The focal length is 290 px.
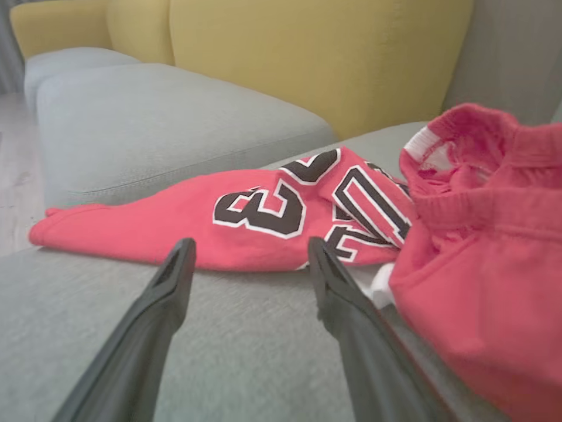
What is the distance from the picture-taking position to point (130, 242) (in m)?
0.208

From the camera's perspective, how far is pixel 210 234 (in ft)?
0.670

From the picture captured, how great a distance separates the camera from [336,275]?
89 mm

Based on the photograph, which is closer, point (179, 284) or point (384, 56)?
point (179, 284)

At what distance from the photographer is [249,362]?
141 mm

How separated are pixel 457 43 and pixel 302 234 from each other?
0.762m

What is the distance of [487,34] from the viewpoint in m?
0.704

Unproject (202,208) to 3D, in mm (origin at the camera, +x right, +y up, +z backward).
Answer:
(-64, 2, -228)

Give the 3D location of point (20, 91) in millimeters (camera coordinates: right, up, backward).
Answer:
(-2417, 1125, -2398)

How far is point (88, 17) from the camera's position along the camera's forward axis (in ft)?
6.340

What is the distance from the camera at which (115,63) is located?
4.458 feet

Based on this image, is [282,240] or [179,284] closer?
[179,284]

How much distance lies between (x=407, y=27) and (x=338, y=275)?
0.650m

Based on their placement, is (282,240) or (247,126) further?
(247,126)

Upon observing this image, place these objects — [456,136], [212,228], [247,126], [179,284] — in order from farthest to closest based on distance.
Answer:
1. [247,126]
2. [212,228]
3. [456,136]
4. [179,284]

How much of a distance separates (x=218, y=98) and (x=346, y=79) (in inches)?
11.53

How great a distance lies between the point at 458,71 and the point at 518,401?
0.859 m

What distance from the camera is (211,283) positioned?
18.4 cm

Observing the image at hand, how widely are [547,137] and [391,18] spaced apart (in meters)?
0.576

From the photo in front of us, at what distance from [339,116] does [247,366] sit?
25.17 inches

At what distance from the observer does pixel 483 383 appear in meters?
0.112

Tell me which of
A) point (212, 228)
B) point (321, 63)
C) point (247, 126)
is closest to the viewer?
point (212, 228)

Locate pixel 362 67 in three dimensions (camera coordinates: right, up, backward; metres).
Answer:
(0.166, 0.294, -0.615)
